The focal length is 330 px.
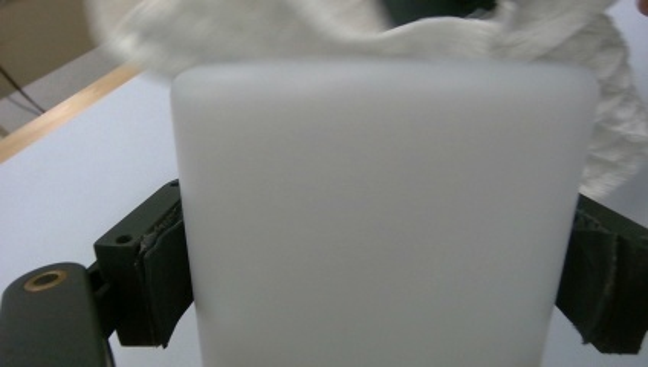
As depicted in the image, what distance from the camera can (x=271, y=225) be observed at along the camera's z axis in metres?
0.062

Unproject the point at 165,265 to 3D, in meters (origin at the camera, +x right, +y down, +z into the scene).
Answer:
(-0.036, 0.018, 0.075)

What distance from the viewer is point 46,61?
1.198 metres

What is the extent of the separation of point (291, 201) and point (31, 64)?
5.190 feet

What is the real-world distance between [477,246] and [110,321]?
2.92 inches

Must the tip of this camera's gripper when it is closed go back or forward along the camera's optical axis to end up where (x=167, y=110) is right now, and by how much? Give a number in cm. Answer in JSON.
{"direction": "forward", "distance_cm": 20.1}

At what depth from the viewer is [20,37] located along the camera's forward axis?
1.117m

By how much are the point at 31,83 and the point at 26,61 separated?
8.0cm

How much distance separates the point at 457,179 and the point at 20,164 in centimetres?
37.7

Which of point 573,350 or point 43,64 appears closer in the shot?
point 573,350

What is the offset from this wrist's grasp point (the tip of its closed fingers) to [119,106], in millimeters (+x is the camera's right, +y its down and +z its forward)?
(-210, -73, 223)

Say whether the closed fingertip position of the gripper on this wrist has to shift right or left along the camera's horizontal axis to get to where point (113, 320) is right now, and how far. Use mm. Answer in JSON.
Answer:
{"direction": "left", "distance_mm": 49}

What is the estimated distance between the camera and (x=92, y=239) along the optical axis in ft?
0.727

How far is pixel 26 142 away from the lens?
1.136 ft

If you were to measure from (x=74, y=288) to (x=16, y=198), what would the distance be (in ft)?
0.933

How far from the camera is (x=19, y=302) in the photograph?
58 millimetres

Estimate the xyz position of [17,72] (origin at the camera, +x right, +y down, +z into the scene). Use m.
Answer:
(-1.077, -0.390, 1.159)

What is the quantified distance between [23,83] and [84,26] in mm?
297

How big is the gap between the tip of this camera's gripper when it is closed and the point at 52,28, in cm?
152.2

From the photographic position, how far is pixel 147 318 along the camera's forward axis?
71 mm

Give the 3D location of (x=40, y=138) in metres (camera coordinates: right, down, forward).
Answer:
(-0.299, -0.048, 0.347)

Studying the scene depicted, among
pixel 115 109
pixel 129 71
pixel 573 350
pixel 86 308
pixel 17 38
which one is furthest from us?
pixel 17 38

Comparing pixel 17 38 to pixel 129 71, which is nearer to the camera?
pixel 129 71

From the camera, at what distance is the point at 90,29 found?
4.042 ft

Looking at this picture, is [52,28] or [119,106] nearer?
[119,106]

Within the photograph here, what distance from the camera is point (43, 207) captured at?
9.88 inches

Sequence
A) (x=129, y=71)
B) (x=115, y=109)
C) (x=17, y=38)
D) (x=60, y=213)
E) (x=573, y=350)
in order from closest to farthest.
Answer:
(x=573, y=350) → (x=60, y=213) → (x=115, y=109) → (x=129, y=71) → (x=17, y=38)
